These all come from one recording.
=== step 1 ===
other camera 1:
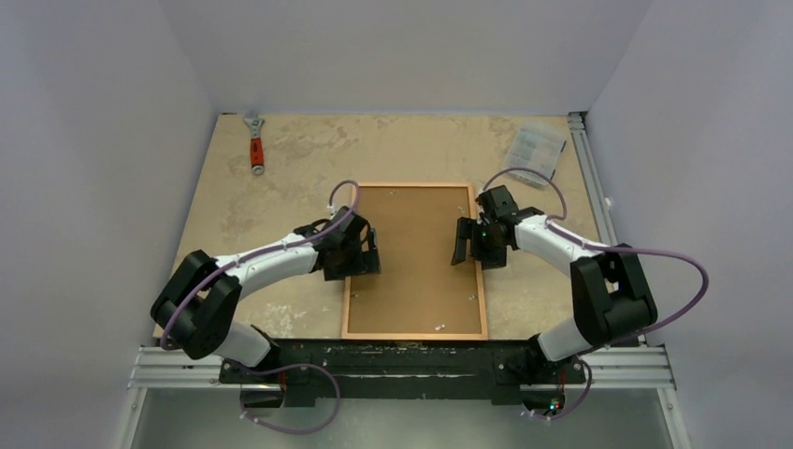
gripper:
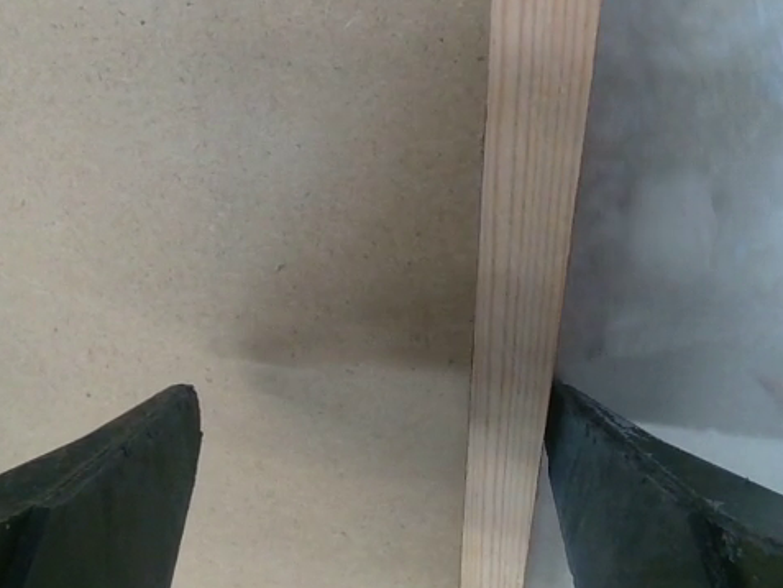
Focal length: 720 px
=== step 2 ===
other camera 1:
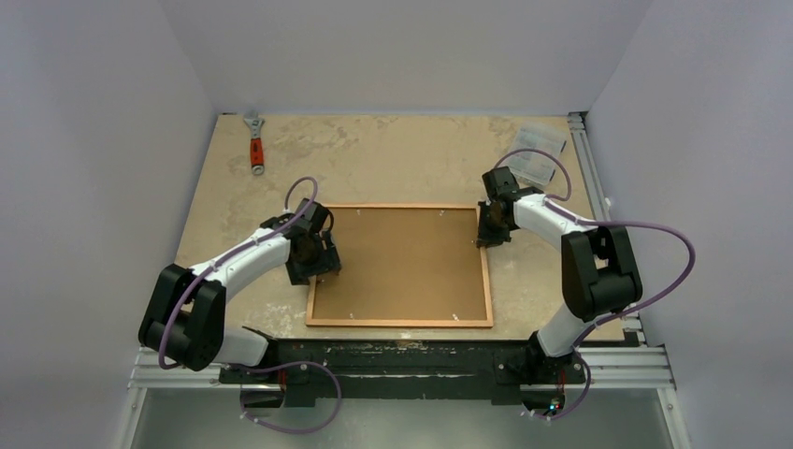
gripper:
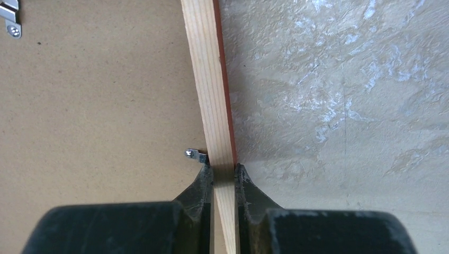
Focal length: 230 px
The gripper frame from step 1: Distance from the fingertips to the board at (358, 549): seven centimetres.
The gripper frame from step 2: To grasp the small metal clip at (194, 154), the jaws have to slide left.
